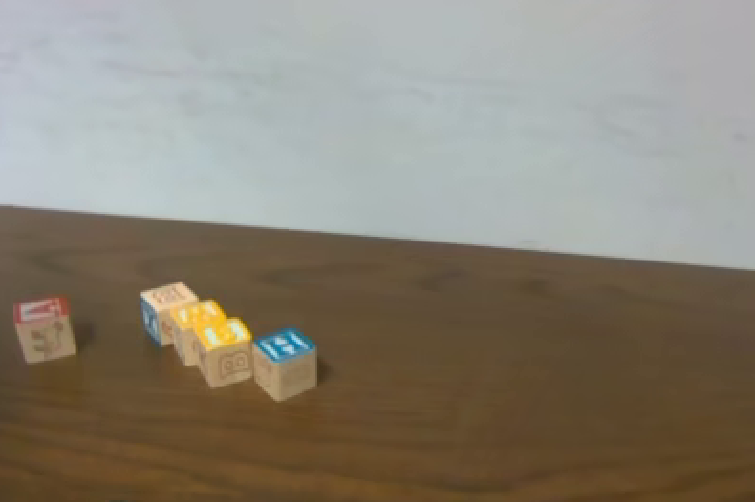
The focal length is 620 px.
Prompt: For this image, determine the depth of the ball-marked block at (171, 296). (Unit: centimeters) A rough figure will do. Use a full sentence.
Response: The camera sees the ball-marked block at (171, 296) at a depth of 42 centimeters.

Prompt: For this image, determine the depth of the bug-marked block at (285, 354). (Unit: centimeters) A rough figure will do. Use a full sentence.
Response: The camera sees the bug-marked block at (285, 354) at a depth of 38 centimeters.

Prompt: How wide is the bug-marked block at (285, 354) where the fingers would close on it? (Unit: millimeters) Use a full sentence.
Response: Width-wise, the bug-marked block at (285, 354) comes in at 37 millimeters.

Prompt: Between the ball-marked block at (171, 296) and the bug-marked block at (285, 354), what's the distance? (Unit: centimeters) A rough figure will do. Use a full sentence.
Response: The segment joining the ball-marked block at (171, 296) and the bug-marked block at (285, 354) has a length of 11 centimeters.

